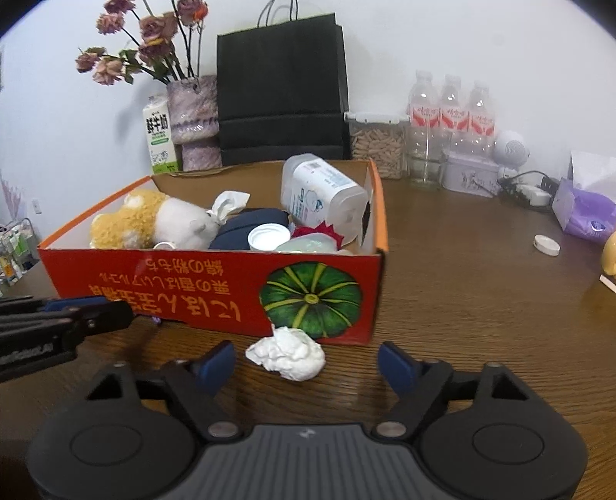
narrower than 90 mm, the crumpled white paper wad?
[1] Yes
[2] No
-> [1] Yes
Guess how far the brown wood-grain table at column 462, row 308 is from the lens.
[1] 138 mm
[2] 206 mm
-> [2] 206 mm
what is distance of the crumpled white paper wad to the camera
[1] 274 mm
[2] 159 mm
-> [2] 159 mm
